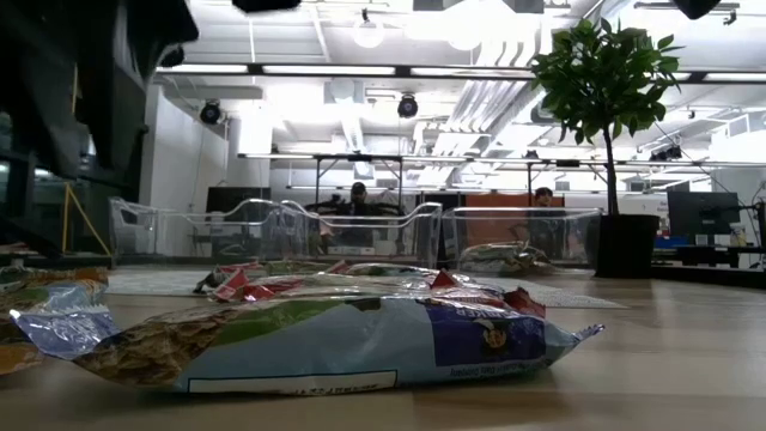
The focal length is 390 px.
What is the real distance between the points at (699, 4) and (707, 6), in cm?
1.2
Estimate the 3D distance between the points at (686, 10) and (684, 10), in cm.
0.4
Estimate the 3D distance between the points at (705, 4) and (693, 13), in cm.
1.7
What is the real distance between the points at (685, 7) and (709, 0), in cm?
3.1
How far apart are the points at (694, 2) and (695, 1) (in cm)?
0.2
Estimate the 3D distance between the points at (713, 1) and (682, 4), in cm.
3.1
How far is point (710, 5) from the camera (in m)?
0.441
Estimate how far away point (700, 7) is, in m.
0.440
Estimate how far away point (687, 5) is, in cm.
45.9
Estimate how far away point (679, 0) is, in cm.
46.3
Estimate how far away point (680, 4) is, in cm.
46.4
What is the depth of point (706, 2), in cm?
43.3
